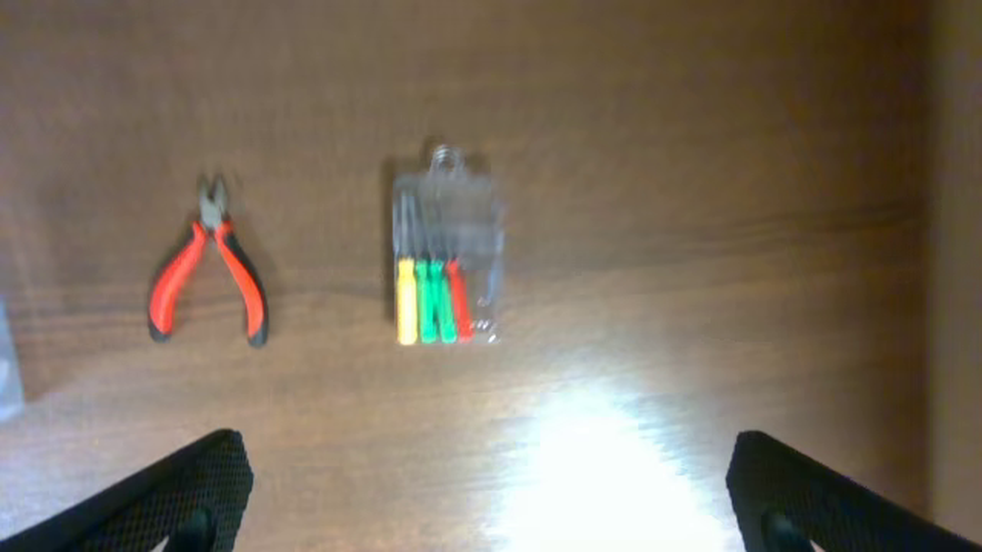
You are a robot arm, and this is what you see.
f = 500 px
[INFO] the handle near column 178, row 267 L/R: left
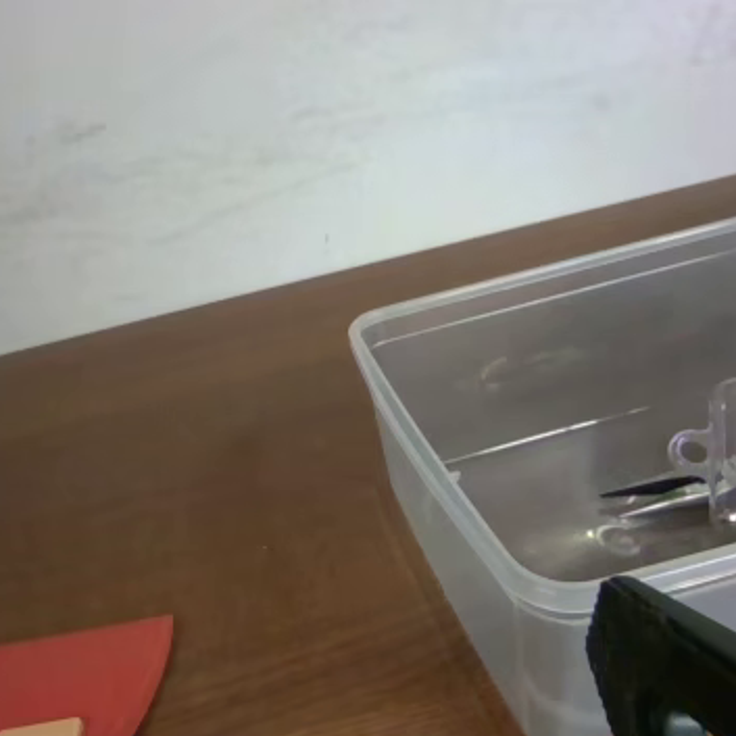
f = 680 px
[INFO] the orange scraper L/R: left
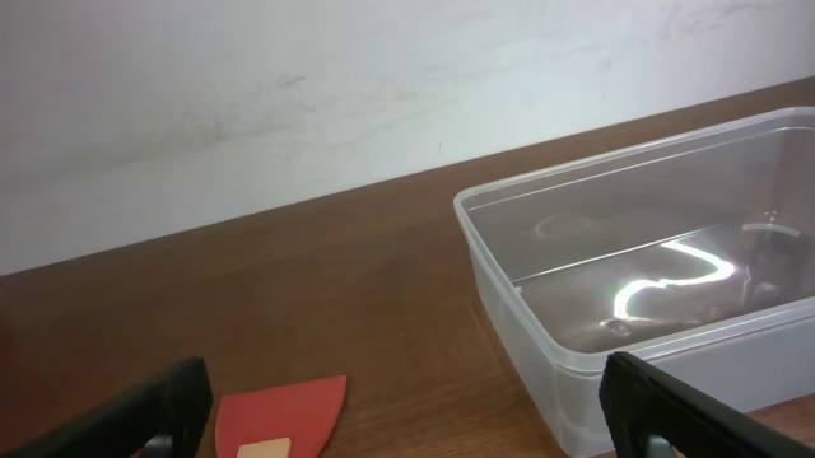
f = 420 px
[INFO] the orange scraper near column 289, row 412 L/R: left
